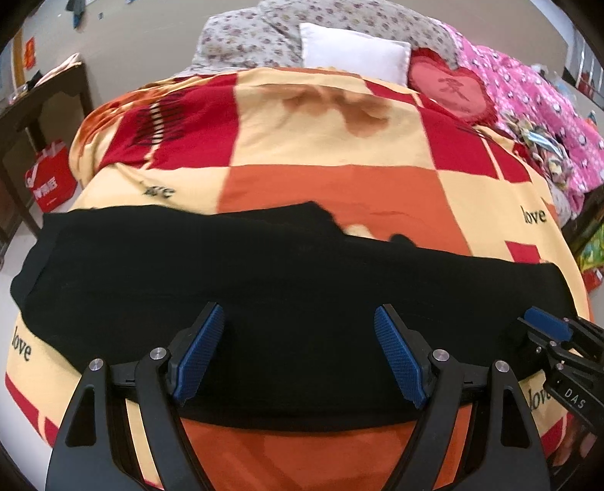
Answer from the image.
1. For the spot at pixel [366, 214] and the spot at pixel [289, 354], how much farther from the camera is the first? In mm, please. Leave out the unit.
99
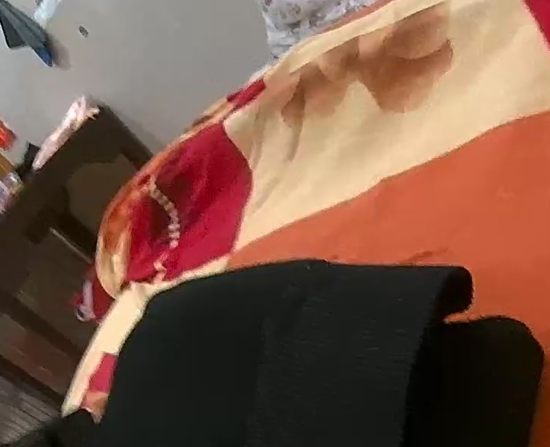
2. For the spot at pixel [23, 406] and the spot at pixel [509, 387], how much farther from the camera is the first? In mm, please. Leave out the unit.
1901
